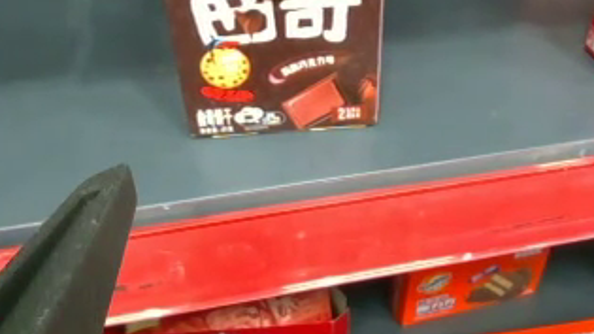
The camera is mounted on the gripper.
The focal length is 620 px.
| true distance the surface at column 140, row 44 to the surface at column 432, row 140 | 18.5 centimetres |
| which farther the surface at column 59, row 106 vs the surface at column 457, row 12 | The surface at column 457, row 12 |
| nearer item, the surface at column 140, row 44 vs the surface at column 547, row 274 | The surface at column 140, row 44 |
| depth at the surface at column 555, row 319 | 67.8 centimetres |
| the surface at column 432, row 140 depth value | 28.9 centimetres |
| the surface at column 581, row 42 depth from viewpoint | 35.1 centimetres |
| real distance the surface at column 547, row 274 to the surface at column 581, row 42 | 44.4 centimetres |
| the surface at column 457, row 12 → the surface at column 59, row 106 length | 23.8 centimetres |
